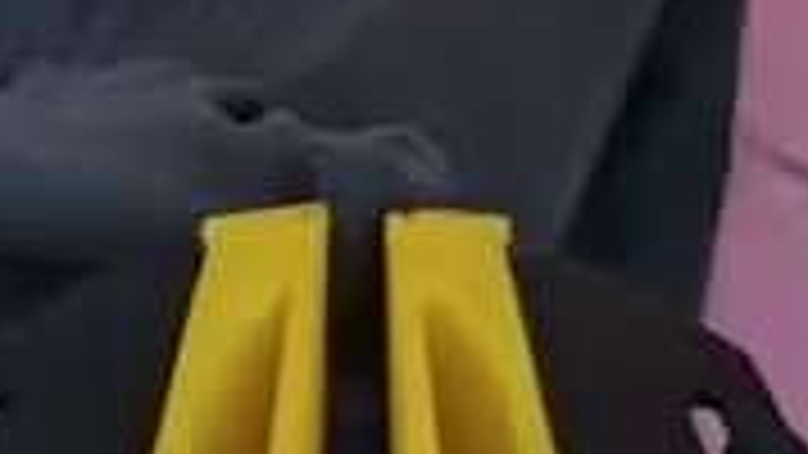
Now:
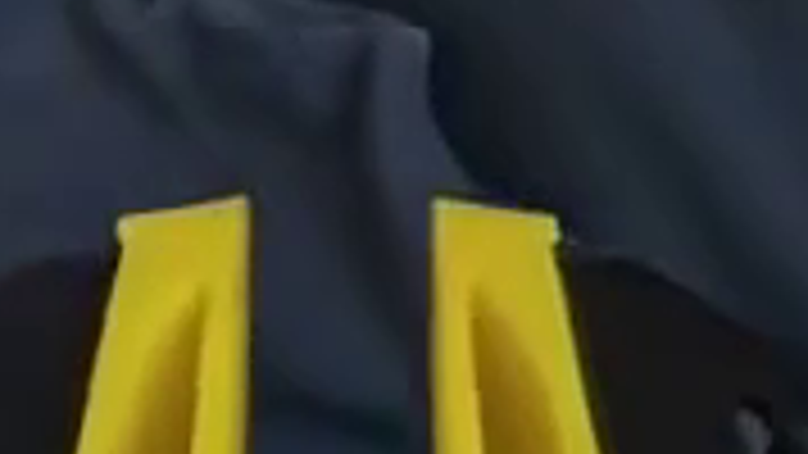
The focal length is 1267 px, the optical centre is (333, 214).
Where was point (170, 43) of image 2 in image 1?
out of view
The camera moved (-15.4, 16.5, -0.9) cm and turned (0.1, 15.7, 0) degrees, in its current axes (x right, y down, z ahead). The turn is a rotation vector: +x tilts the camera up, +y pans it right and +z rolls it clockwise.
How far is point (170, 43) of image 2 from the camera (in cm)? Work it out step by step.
Match in image 1: out of view, so can't triangulate
Estimated depth ≈ 31.1 cm
